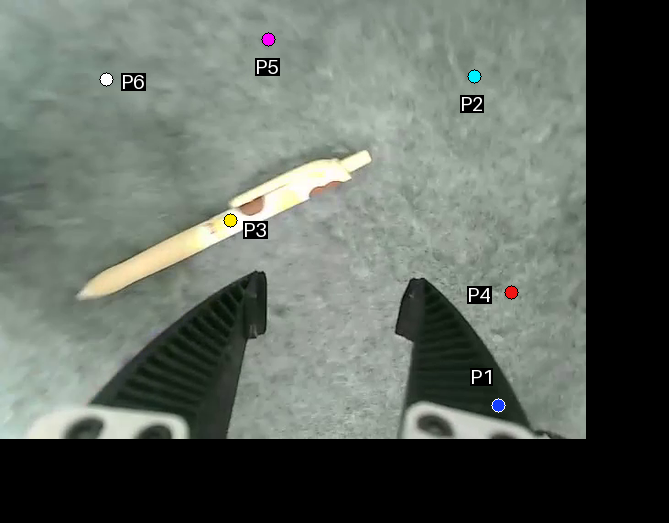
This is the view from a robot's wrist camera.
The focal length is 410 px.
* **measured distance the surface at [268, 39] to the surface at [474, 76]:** 82 mm
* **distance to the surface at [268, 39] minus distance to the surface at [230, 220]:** -28 mm
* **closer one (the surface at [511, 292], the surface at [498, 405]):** The surface at [498, 405]
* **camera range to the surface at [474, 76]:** 164 mm
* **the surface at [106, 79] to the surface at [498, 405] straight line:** 169 mm
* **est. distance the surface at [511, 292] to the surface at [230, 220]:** 142 mm
